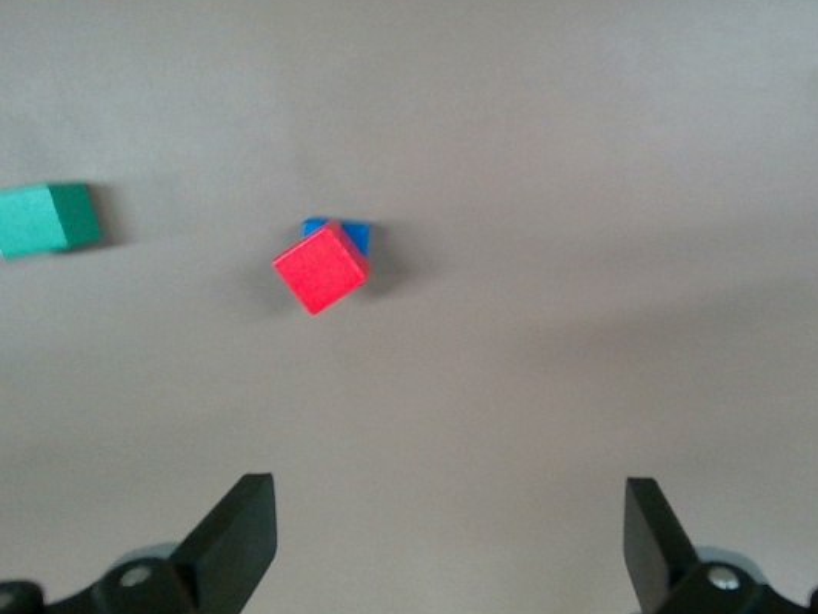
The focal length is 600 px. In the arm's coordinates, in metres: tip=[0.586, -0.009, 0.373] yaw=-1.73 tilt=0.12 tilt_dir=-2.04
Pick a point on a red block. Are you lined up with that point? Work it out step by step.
Red block: pixel (323, 266)
Where the gripper would land: (432, 280)
Gap right in the picture ≈ -0.079 m
Gap up in the picture ≈ 0.028 m
Picture right, in the arm's axes = (cos(yaw), sin(yaw)) = (cos(-1.73), sin(-1.73)) = (-0.159, -0.987)
Picture up, in the arm's axes = (-sin(yaw), cos(yaw)) = (0.987, -0.159)
Move = gap right × picture right + gap up × picture up = -0.079 × (-0.159, -0.987) + 0.028 × (0.987, -0.159) = (0.040, 0.074) m
New position = tip + move = (0.586, -0.009) + (0.040, 0.074) = (0.626, 0.065) m
Length of the move = √(0.040² + 0.074²) = 0.084 m
Lined up (within 0.02 m)? 0.084 ≥ 0.02, so no
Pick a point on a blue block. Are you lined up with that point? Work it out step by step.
Blue block: pixel (357, 228)
Where the gripper would land: (432, 280)
Gap right in the picture ≈ -0.059 m
Gap up in the picture ≈ 0.051 m
Picture right, in the arm's axes = (cos(yaw), sin(yaw)) = (cos(-1.73), sin(-1.73)) = (-0.159, -0.987)
Picture up, in the arm's axes = (-sin(yaw), cos(yaw)) = (0.987, -0.159)
Move = gap right × picture right + gap up × picture up = -0.059 × (-0.159, -0.987) + 0.051 × (0.987, -0.159) = (0.060, 0.050) m
New position = tip + move = (0.586, -0.009) + (0.060, 0.050) = (0.646, 0.041) m
Length of the move = √(0.060² + 0.050²) = 0.078 m
Lined up (within 0.02 m)? 0.078 ≥ 0.02, so no
